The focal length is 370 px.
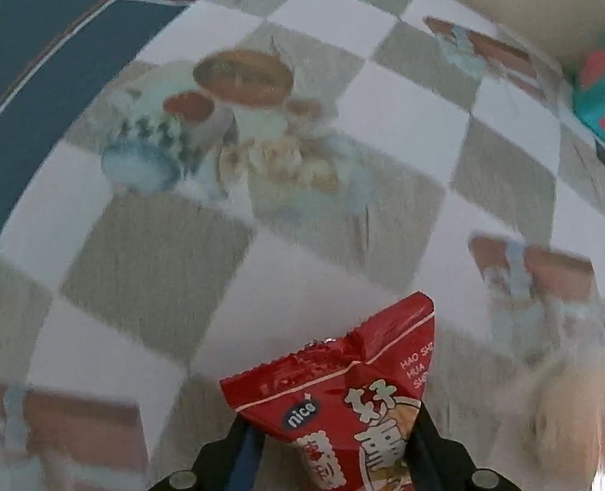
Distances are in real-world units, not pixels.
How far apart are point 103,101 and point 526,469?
0.918 ft

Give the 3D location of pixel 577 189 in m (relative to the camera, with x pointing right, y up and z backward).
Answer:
(0.173, 0.046, -0.187)

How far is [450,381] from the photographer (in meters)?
0.136

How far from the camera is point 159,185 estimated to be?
0.149 metres

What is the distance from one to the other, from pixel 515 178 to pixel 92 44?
26.2 cm

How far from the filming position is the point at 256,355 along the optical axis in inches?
5.16

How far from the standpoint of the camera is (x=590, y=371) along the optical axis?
0.104 metres

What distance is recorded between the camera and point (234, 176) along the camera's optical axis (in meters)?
0.155

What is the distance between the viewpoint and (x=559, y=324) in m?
0.152

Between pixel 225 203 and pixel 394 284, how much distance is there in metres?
0.077

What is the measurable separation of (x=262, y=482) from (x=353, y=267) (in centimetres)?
9.2

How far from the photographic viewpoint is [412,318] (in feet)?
0.360

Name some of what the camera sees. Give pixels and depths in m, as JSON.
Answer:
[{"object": "red snack packet", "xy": [361, 433], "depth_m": 0.091}]

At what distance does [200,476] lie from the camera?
0.237ft

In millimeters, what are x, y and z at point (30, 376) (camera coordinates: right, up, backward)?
(-115, -47, -116)

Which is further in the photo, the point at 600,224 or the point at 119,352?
the point at 600,224

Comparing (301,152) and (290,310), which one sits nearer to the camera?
(290,310)

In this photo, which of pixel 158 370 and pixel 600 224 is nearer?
pixel 158 370
